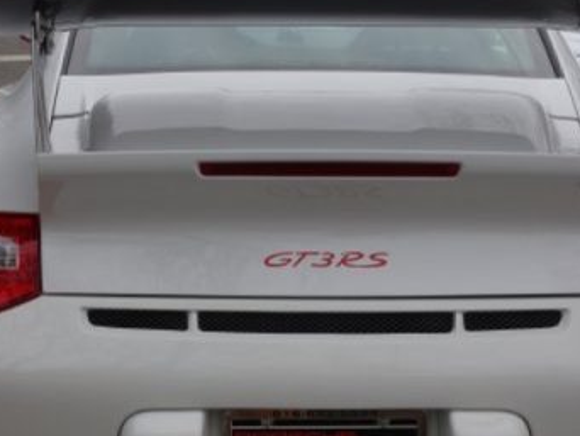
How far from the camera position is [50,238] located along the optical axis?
80.8 inches

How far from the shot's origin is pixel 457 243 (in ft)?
6.71

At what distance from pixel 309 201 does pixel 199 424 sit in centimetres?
45

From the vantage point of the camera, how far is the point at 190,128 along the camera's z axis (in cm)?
227

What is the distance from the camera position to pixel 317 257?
2.03m

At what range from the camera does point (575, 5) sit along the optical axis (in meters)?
2.17

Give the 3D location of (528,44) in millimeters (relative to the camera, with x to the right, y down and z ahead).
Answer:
(643, -467, 2976)

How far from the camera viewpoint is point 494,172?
6.48ft

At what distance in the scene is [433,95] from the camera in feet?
8.33

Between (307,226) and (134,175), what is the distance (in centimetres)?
33

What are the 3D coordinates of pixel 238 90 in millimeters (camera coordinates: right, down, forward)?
(-118, -291, 2520)

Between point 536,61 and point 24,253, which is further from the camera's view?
point 536,61

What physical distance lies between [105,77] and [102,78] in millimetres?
13

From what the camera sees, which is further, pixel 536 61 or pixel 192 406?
pixel 536 61

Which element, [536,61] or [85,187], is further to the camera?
[536,61]

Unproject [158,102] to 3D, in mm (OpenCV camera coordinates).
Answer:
(-291, -255, 2440)

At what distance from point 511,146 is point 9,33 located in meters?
1.06

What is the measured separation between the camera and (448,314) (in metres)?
2.04

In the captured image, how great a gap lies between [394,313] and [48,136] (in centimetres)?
76

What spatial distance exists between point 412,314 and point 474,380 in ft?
0.54

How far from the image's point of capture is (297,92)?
2.51 meters
